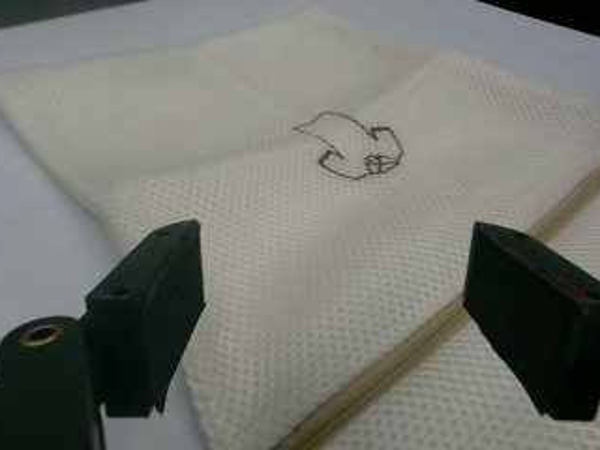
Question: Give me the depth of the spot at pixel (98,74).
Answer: 11.4 inches

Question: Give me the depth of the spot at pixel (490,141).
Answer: 10.7 inches

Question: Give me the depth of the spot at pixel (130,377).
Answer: 2.7 inches

